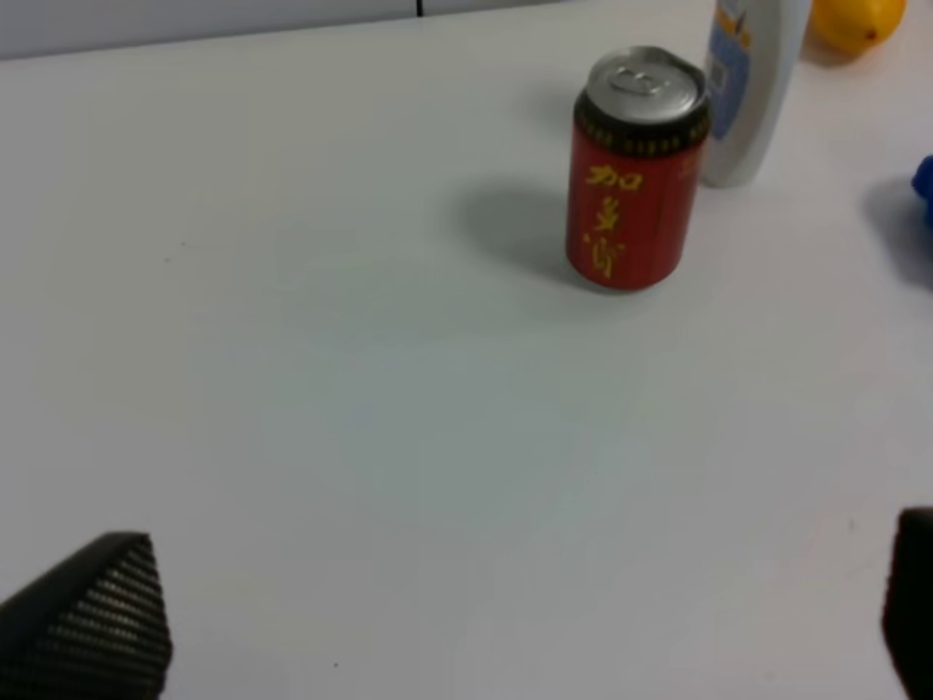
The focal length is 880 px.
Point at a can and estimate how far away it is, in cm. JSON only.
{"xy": [643, 102], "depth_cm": 40.8}
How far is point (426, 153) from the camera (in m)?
0.565
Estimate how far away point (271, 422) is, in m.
0.436
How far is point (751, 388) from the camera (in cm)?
43.9
